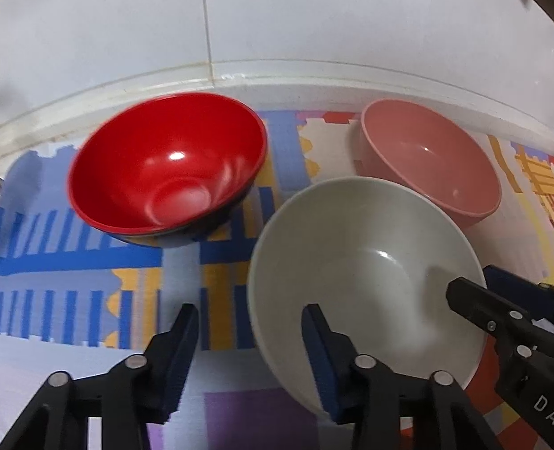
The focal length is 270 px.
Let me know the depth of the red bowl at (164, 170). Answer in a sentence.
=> The distance from the camera to the red bowl at (164, 170) is 18.7 centimetres.
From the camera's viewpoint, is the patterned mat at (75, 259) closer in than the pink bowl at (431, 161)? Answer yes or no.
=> Yes
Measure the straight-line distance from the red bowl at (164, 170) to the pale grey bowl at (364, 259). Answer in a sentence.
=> The direct distance between the red bowl at (164, 170) and the pale grey bowl at (364, 259) works out to 15.2 centimetres.
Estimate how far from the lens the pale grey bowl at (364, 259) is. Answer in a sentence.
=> The pale grey bowl at (364, 259) is at a depth of 16.6 centimetres.
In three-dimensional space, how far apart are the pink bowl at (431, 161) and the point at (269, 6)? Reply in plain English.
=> Straight-line distance, the pink bowl at (431, 161) to the point at (269, 6): 19.7 centimetres.
